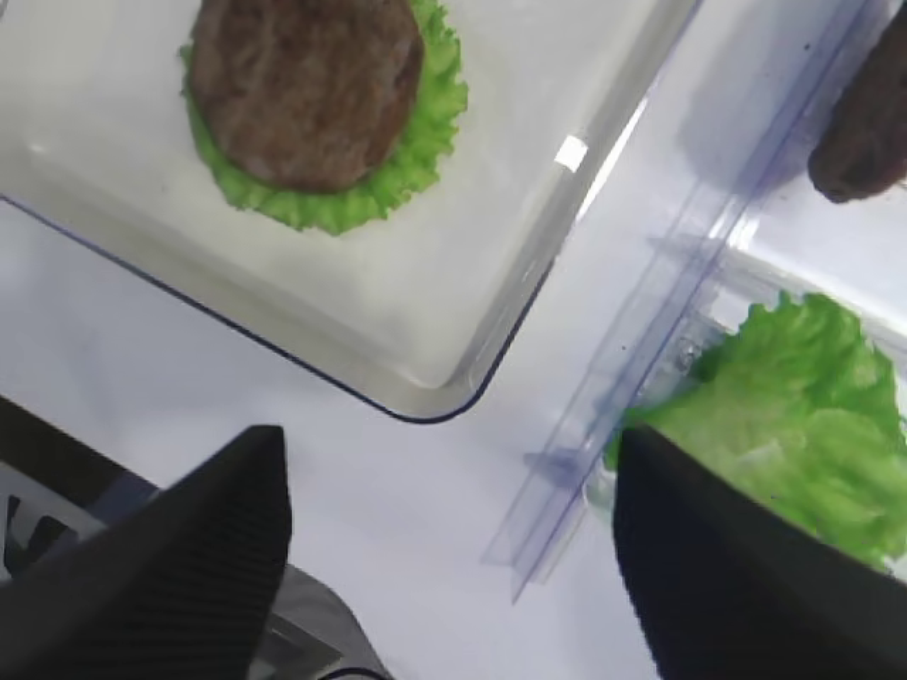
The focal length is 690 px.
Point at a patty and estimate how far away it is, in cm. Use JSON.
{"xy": [303, 85], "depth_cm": 26.1}
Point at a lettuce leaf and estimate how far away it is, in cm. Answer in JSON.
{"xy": [407, 173], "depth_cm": 27.8}
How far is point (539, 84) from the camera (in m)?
0.286
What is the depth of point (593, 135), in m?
0.286
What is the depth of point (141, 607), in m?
0.068
